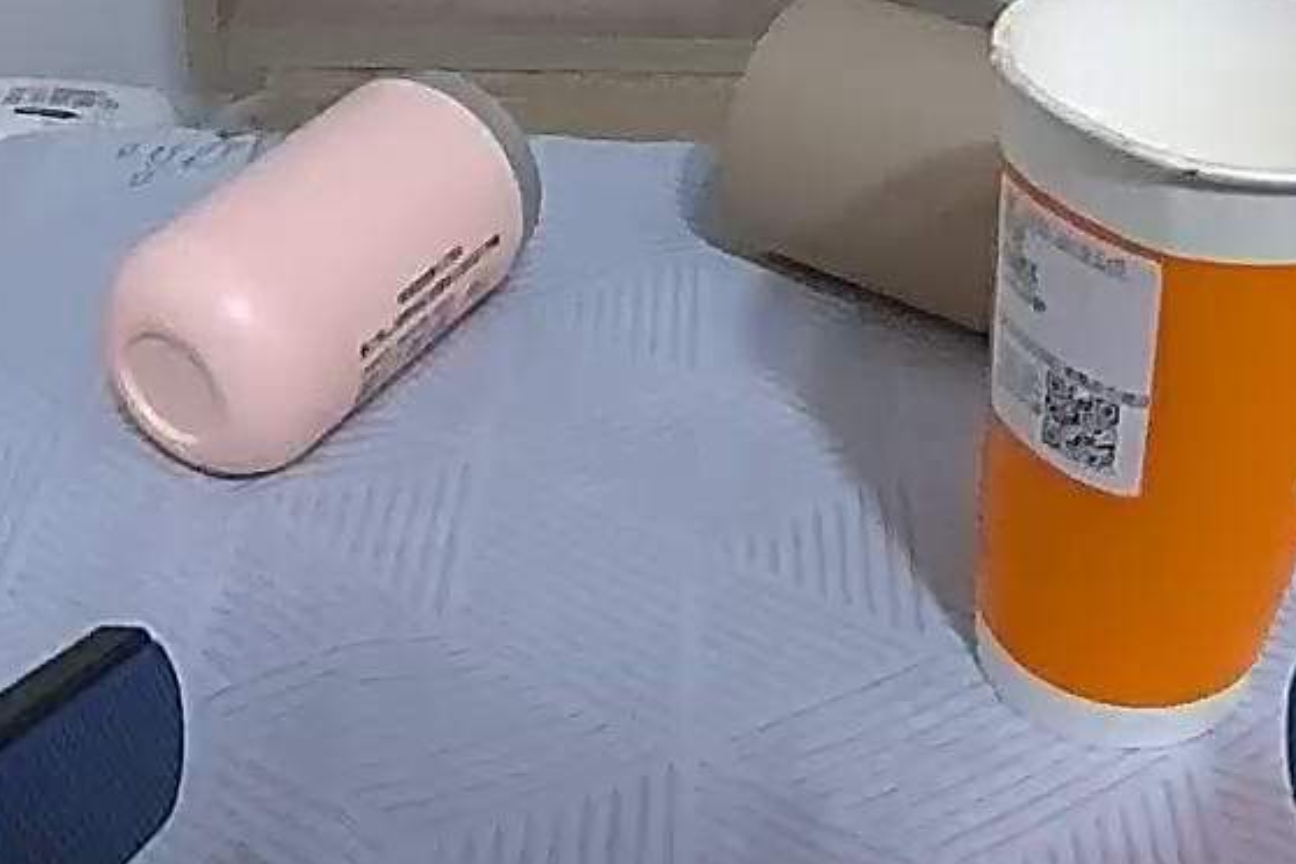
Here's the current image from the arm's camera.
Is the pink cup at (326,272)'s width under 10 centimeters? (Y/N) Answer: Y
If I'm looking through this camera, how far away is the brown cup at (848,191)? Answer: 44.2 centimeters
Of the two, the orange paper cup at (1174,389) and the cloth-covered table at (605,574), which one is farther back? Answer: The cloth-covered table
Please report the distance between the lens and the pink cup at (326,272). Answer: 37.8 centimeters
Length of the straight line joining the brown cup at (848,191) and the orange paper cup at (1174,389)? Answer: 17.3 centimeters
